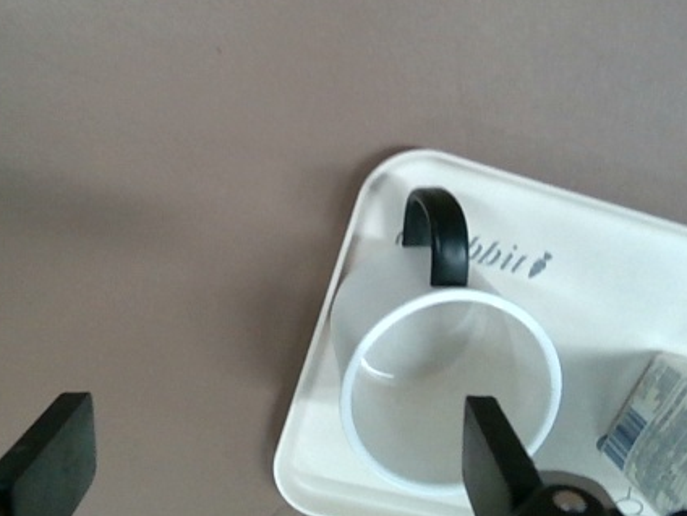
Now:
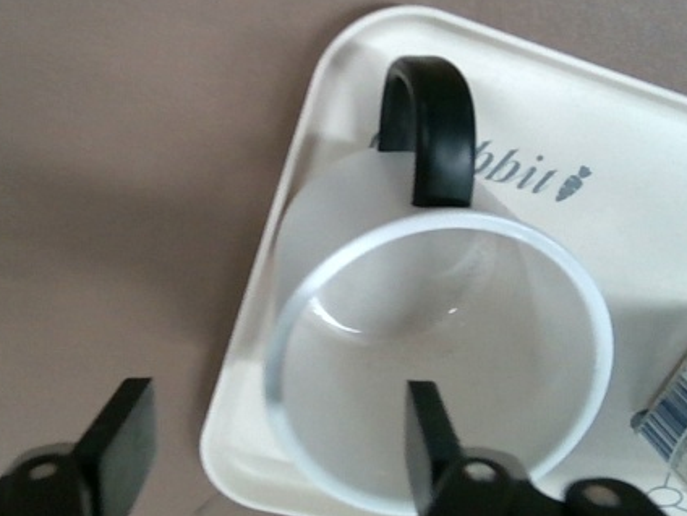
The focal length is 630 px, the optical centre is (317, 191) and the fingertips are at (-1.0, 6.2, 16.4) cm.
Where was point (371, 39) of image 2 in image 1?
[396, 170]
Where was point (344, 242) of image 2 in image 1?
[391, 312]
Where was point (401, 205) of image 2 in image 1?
[422, 285]
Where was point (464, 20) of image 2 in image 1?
[459, 159]
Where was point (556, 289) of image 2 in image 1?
[526, 341]
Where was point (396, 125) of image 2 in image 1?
[414, 229]
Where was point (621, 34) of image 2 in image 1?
[566, 162]
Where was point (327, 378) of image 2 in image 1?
[373, 408]
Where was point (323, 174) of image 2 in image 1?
[365, 263]
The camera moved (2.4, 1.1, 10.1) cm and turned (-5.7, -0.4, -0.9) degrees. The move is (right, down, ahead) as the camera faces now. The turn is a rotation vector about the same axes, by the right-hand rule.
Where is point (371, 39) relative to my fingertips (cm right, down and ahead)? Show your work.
Same point in image 1: (396, 170)
Lens distortion: small
Without the rotation = (396, 170) rotated by (5.7, 0.4, 0.9) degrees = (402, 108)
Disparity in y = 108 - 39 = 69 px
Pixels from centre = 108 - 191 = -83 px
Depth = (focal length × move down - pixels from centre × move ahead) / disparity = (630 × 1.1 - (-83) × 10.1) / 69 = (693 - (-838.3)) / 69 = 1531.3 / 69 = 22.2 cm
Right of the camera = (x - centre x) × depth / focal length = (371 - 317) × 22.2 / 630 = 1.9 cm
Down from the camera = (y - centre y) × depth / focal length = (39 - 191) × 22.2 / 630 = -5.4 cm
From the fingertips = (right, down, depth) - fingertips = (1.9, -5.4, 22.2) - (-1.0, 6.2, 16.4) = (2.9, -11.6, 5.8) cm
If I closed now, would that point be between the fingertips? no
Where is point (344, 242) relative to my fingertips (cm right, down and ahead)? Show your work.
Same point in image 1: (391, 312)
Lens distortion: small
Without the rotation = (391, 312) rotated by (5.7, 0.4, 0.9) degrees = (393, 249)
Disparity in x = 393 - 344 = 49 px
Pixels from centre = 393 - 317 = 76 px
Depth = (focal length × move right - pixels from centre × move ahead) / disparity = (630 × 2.4 - 76 × 10.1) / 49 = (1512 - 767.6) / 49 = 744.4 / 49 = 15.2 cm
Right of the camera = (x - centre x) × depth / focal length = (344 - 317) × 15.2 / 630 = 0.7 cm
Down from the camera = (y - centre y) × depth / focal length = (242 - 191) × 15.2 / 630 = 1.2 cm
From the fingertips = (right, down, depth) - fingertips = (0.7, 1.2, 15.2) - (-1.0, 6.2, 16.4) = (1.7, -5.0, -1.2) cm
If I closed now, would that point be between the fingertips? no
